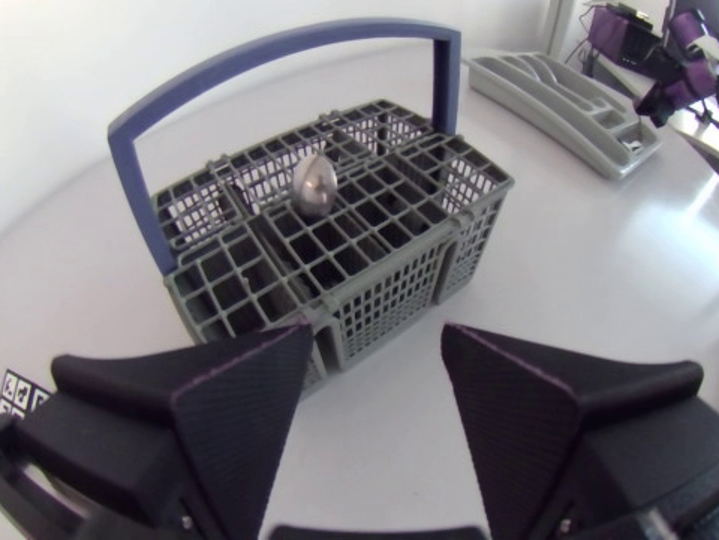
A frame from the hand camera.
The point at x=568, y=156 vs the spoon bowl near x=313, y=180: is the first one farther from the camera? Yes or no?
Yes.
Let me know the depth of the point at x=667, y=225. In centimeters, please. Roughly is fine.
About 34 cm.
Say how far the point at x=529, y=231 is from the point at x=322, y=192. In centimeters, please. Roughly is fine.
About 26 cm.
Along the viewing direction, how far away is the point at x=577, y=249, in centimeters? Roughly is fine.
About 32 cm.
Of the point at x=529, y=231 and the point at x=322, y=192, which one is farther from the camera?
The point at x=529, y=231.
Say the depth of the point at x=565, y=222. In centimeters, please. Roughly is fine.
About 35 cm.
